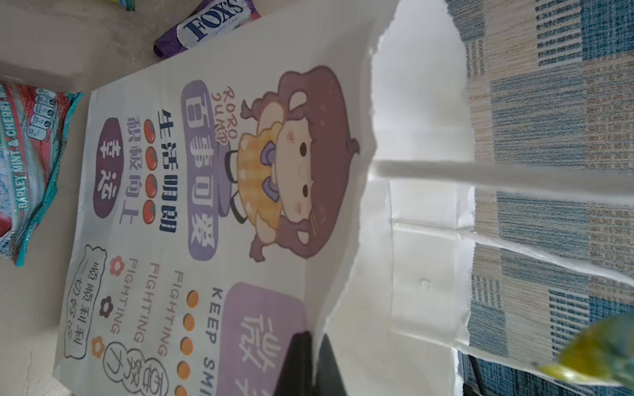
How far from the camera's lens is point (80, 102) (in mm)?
254

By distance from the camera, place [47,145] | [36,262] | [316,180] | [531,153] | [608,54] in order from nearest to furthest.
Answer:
[316,180] < [47,145] < [36,262] < [608,54] < [531,153]

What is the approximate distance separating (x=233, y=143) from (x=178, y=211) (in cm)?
5.0

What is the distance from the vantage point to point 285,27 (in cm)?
10.8

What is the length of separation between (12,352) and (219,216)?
0.254 metres

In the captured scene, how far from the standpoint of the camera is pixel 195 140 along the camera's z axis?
0.140 meters

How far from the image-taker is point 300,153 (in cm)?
10.2

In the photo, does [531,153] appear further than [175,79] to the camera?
Yes

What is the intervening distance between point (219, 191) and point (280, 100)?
47mm

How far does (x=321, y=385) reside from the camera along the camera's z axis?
0.245 ft

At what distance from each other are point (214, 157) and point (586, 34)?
65.5 centimetres

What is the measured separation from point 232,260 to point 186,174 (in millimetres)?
52

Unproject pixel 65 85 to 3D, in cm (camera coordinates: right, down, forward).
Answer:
(-21.7, -9.1, 24.6)

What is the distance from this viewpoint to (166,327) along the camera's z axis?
0.139 m

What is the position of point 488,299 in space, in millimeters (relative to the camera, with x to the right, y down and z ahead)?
(410, 226, 738)

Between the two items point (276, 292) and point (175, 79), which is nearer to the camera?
point (276, 292)

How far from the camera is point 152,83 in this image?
0.557 feet

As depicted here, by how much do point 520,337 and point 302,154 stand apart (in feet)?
2.694

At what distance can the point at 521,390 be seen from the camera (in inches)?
29.19

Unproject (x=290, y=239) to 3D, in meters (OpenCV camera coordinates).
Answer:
(-0.009, 0.013, 0.103)

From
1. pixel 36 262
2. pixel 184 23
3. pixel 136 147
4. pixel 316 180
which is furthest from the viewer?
pixel 184 23

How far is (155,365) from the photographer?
14.0 cm

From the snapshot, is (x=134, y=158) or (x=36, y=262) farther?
(x=36, y=262)
